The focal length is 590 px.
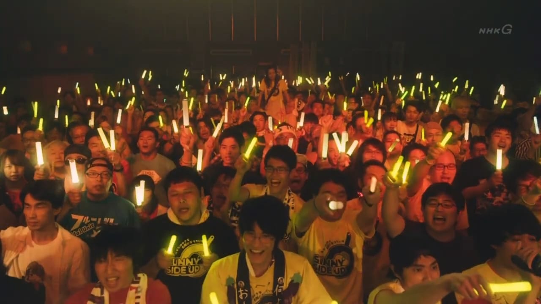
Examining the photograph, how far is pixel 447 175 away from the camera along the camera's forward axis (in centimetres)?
418

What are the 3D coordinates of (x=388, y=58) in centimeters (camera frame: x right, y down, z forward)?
(321, -256, 1603)

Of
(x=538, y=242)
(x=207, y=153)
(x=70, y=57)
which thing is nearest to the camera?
(x=538, y=242)

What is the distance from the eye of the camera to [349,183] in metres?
3.63

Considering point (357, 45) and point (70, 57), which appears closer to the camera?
point (70, 57)

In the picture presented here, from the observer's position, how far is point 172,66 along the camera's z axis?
17.0 metres

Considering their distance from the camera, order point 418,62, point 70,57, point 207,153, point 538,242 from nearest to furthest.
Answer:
point 538,242 → point 207,153 → point 70,57 → point 418,62

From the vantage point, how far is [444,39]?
14.5 m

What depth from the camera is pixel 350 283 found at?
10.3 feet

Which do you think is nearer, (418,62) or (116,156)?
(116,156)

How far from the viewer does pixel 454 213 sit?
3.18m

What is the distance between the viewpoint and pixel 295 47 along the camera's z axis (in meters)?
16.2

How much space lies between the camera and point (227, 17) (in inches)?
647

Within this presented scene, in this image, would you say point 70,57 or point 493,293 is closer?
point 493,293

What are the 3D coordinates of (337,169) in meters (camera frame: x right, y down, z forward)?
(0.38, 0.10, 3.31)

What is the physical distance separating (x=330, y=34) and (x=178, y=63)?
444cm

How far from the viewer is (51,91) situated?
1217cm

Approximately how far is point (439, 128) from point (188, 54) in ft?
41.1

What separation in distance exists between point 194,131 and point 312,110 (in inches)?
90.8

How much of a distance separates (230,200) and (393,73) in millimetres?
12753

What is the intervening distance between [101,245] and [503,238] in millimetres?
1794

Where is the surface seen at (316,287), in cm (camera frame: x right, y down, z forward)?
(21, 60, 262)

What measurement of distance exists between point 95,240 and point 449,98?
7.15 m
